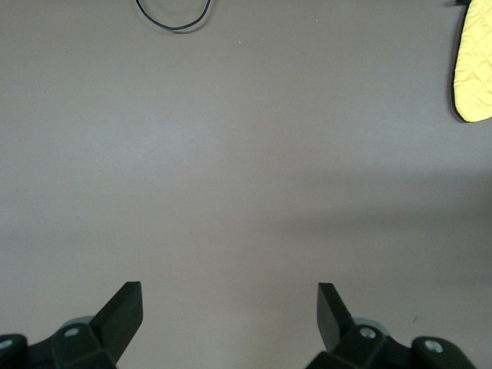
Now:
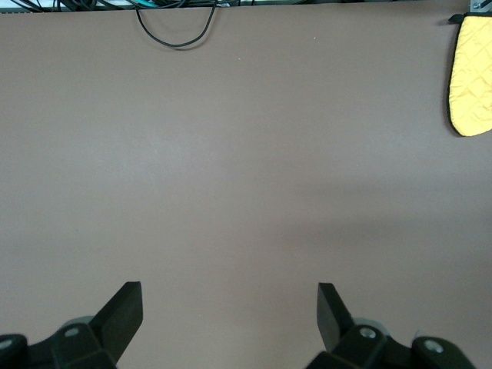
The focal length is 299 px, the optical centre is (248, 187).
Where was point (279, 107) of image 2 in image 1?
[280, 92]
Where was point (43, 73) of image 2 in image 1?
[39, 57]
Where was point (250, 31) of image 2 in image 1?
[251, 14]
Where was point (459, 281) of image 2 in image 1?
[459, 268]
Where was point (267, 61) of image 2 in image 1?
[268, 45]
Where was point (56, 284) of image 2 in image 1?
[57, 270]
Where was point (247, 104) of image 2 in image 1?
[247, 89]
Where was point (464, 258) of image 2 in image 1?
[465, 245]
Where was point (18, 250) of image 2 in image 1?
[19, 237]
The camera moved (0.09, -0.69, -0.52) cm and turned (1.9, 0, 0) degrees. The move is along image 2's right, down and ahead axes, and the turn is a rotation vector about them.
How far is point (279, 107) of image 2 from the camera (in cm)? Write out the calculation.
Match in image 1: (280, 92)
Lens distortion: small
With the camera's turn undone = (280, 92) rotated by (-1.9, 0, 0) degrees = (280, 103)
Shift in y = 103 - 107 = -4 px, too small to triangulate
Depth by eye ~ 60.3 cm
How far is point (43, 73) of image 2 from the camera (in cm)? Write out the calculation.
Match in image 1: (39, 57)
Lens distortion: small
With the camera's turn undone = (39, 57) rotated by (-1.9, 0, 0) degrees = (42, 69)
Shift in y = 69 - 73 = -4 px, too small to triangulate
Depth by eye ~ 60.4 cm
